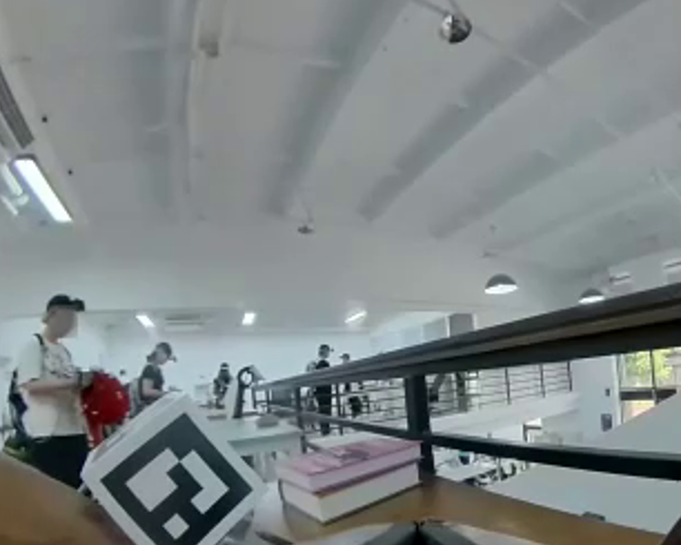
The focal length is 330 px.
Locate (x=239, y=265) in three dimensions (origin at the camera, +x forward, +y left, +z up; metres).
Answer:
(5.019, 1.468, 0.118)

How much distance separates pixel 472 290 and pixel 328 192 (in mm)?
3144

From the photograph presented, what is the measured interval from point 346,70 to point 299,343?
4407 millimetres

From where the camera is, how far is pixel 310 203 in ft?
17.25

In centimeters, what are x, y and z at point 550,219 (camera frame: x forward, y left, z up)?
(516.7, -356.6, 108.0)

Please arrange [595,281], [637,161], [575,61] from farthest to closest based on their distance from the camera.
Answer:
[595,281], [637,161], [575,61]

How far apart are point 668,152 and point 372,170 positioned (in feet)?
13.48

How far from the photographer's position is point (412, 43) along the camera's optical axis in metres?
2.84

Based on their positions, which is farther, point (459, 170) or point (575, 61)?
point (459, 170)

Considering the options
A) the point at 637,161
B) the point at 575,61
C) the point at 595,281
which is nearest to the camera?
the point at 575,61

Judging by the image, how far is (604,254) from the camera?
580.7 cm

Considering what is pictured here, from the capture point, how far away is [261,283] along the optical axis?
5054mm

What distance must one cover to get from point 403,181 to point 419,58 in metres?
1.88

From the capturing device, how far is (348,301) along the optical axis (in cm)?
534.9

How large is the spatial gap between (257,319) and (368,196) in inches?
108.87

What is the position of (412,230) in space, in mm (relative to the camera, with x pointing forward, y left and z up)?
(5839, -1232, 760)

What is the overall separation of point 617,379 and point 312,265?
7.71 m

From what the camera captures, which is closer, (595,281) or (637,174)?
(637,174)

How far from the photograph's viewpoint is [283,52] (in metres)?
2.87

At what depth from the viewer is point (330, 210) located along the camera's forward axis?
550.1 cm

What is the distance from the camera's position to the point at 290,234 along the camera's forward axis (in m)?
5.31

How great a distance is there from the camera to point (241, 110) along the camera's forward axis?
342.6cm
